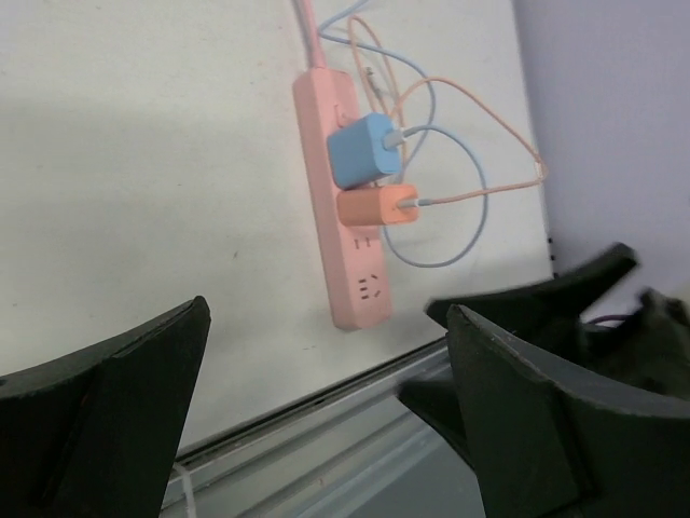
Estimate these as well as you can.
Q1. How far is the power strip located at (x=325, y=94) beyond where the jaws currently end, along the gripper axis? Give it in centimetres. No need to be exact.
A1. Something like 22 centimetres.

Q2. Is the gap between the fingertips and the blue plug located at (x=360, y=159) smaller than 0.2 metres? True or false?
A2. true

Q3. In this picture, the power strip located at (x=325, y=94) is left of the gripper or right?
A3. Pretty sure it's left.

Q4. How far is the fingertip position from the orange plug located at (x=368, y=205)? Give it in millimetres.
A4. Close to 156 millimetres.

